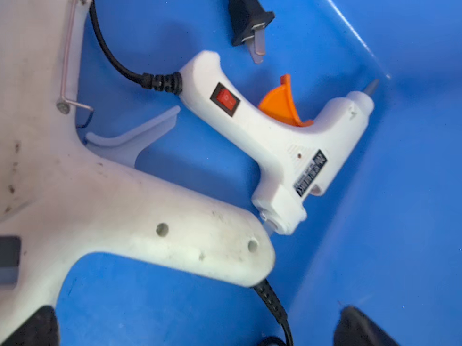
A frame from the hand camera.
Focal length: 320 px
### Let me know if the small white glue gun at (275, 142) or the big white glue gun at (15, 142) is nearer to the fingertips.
big white glue gun

